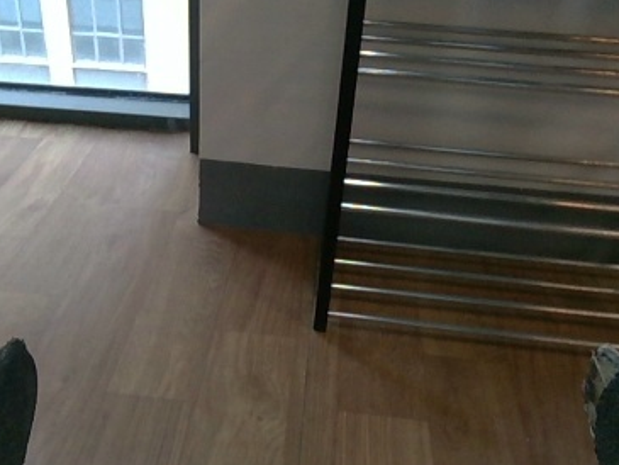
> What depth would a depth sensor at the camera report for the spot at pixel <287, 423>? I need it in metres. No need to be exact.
0.73 m, roughly.
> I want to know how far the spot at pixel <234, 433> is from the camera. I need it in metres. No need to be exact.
It's about 0.71 m away.
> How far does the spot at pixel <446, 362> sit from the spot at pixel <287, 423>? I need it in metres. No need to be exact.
0.21 m
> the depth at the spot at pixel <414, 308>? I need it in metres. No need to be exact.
Looks like 0.90 m.
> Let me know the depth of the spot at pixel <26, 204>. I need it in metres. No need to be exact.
The spot at pixel <26, 204> sits about 1.07 m away.
